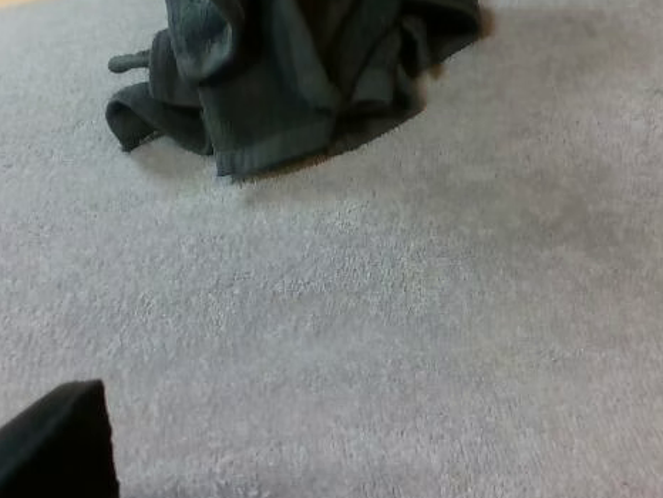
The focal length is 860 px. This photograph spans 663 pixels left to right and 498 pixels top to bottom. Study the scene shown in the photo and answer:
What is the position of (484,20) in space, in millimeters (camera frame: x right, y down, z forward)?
(96, -144, 544)

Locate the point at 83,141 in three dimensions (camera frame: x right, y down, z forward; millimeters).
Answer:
(-165, -72, 580)

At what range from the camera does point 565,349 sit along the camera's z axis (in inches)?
14.85

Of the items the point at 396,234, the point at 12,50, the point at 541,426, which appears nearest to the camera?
the point at 541,426

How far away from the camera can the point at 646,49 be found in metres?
0.486

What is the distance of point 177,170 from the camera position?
21.02 inches

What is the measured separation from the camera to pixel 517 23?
533mm

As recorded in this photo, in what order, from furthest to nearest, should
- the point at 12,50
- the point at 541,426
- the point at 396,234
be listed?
the point at 12,50 → the point at 396,234 → the point at 541,426

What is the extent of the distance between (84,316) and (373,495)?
201mm

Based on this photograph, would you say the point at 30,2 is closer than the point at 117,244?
No

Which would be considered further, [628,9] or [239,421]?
[628,9]

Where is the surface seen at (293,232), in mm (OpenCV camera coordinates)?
(-21, -9, 470)

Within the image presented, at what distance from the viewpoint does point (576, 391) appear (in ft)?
1.192

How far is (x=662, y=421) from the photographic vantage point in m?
0.345

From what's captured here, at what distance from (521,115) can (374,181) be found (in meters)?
0.089

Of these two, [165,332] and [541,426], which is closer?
[541,426]

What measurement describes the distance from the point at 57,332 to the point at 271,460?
0.158m

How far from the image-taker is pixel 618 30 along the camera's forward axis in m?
0.503

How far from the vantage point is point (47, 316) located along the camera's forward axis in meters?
0.483

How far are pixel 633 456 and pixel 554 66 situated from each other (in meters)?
0.246

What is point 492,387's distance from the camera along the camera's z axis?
0.375m

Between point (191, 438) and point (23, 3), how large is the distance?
47.6 centimetres

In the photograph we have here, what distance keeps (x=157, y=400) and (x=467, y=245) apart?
0.557ft
